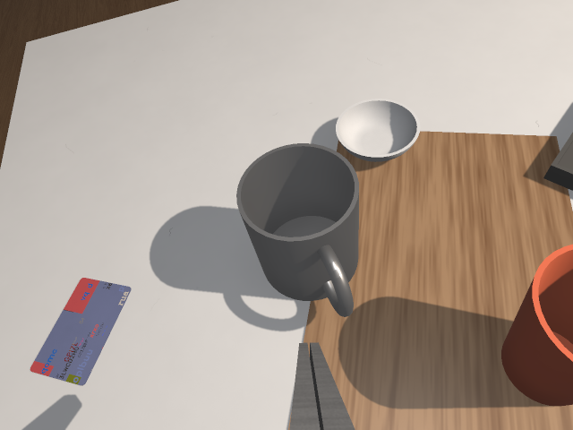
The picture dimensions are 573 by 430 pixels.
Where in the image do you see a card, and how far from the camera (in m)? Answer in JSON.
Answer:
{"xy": [81, 331], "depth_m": 0.353}

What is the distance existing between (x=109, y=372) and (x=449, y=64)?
0.473 meters

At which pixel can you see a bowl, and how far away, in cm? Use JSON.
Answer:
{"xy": [378, 129], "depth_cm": 43.2}

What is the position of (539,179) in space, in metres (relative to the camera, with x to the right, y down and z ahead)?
(0.229, -0.032, 0.375)

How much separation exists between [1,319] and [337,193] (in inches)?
12.56

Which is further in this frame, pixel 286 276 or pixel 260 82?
pixel 260 82

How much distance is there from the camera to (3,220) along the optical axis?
1.441 ft

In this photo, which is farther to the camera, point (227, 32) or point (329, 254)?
point (227, 32)

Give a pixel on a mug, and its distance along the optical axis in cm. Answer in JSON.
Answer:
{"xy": [303, 207], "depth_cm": 37.1}

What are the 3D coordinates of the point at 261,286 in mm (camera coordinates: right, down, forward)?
(-21, 61, 355)

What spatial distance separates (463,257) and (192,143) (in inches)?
11.93

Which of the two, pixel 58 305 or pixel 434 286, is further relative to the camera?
pixel 58 305

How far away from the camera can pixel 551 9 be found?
0.514 m

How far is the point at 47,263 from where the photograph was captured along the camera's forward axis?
399 mm

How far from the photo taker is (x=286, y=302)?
0.343 m

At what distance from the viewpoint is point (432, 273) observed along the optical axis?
338 mm

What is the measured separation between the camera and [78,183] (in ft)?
1.495

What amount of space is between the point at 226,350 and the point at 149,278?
103 mm

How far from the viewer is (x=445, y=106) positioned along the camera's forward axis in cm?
44.5

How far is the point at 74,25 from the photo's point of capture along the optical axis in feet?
7.350
